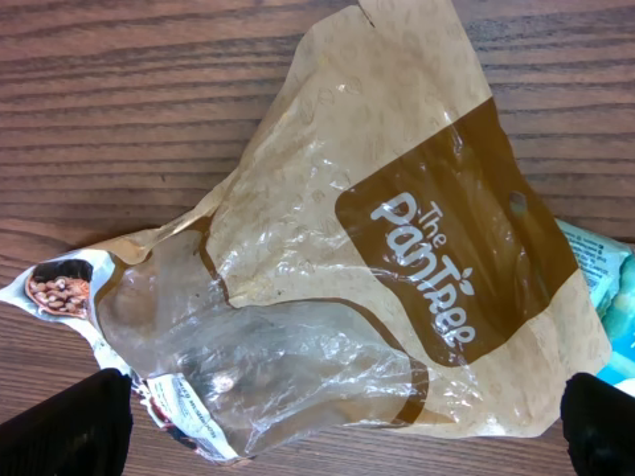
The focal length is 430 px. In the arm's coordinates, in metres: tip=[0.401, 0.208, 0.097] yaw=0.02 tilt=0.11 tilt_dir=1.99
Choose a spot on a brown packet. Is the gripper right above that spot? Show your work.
Brown packet: pixel (356, 296)
Spot straight below the gripper: (363, 298)
Offset right in the image ≈ -0.003 m
Offset up in the image ≈ -0.001 m
Image right, in the arm's axes = (cos(yaw), sin(yaw)) = (cos(0.02), sin(0.02)) = (1.000, 0.020)
Image up, in the arm's axes = (-sin(yaw), cos(yaw)) = (-0.020, 1.000)
Move = offset right · image right + offset up · image up = -0.003 · (1.000, 0.020) + (-0.001) · (-0.020, 1.000) = (-0.003, -0.001) m
Target = tip + move = (0.401, 0.208) + (-0.003, -0.001) = (0.398, 0.207) m
Distance to move = √((-0.003)² + (-0.001)²) = 0.003 m
Lined up (within 0.02 m)? 0.003 < 0.02, so yes
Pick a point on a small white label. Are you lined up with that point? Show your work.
Small white label: pixel (177, 401)
Spot straight below the gripper: (363, 298)
Offset right in the image ≈ -0.082 m
Offset up in the image ≈ -0.065 m
Image right, in the arm's axes = (cos(yaw), sin(yaw)) = (cos(0.02), sin(0.02)) = (1.000, 0.020)
Image up, in the arm's axes = (-sin(yaw), cos(yaw)) = (-0.020, 1.000)
Move = offset right · image right + offset up · image up = -0.082 · (1.000, 0.020) + (-0.065) · (-0.020, 1.000) = (-0.081, -0.067) m
Target = tip + move = (0.401, 0.208) + (-0.081, -0.067) = (0.320, 0.141) m
Distance to move = √((-0.081)² + (-0.067)²) = 0.105 m
Lined up (within 0.02 m)? 0.105 ≥ 0.02, so no
